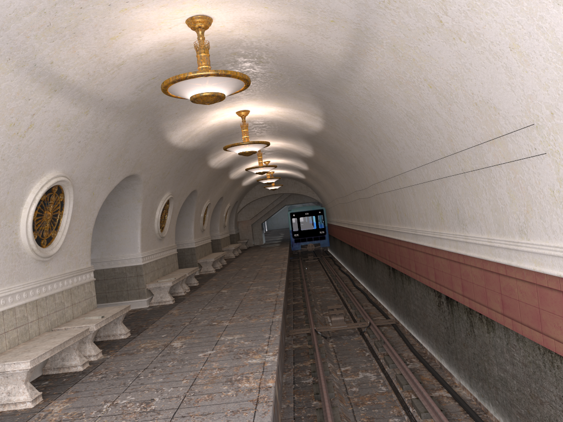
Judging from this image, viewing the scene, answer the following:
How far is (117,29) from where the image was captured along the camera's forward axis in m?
5.17

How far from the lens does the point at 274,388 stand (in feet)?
16.0

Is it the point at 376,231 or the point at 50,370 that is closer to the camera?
the point at 50,370

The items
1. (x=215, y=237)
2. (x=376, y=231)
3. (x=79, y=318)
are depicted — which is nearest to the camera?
(x=79, y=318)

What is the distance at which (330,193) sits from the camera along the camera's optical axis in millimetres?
21660

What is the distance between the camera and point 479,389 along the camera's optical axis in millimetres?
6381

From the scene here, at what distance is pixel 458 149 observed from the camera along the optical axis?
5.31 meters

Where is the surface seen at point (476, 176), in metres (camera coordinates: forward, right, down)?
(5.14, 2.06, -0.36)

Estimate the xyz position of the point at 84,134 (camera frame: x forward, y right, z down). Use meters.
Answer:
(6.77, -2.74, -1.06)

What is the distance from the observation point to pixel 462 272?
20.5 feet

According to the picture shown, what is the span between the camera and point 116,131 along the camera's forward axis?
7600mm

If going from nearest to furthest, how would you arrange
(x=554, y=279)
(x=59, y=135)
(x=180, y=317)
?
1. (x=554, y=279)
2. (x=59, y=135)
3. (x=180, y=317)

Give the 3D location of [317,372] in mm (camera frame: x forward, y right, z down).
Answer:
(8003, 591, 2658)

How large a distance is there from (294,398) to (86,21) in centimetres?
569

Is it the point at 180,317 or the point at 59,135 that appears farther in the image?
the point at 180,317

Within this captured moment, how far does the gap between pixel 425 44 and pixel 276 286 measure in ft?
27.7

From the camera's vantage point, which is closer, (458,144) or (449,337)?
(458,144)

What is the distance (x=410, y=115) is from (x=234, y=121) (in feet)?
19.4

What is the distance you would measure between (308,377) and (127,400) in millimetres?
3835

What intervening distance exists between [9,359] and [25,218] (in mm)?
1759

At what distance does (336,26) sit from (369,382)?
18.2ft

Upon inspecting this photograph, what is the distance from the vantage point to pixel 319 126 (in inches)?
419

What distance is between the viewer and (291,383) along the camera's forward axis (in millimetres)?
7929
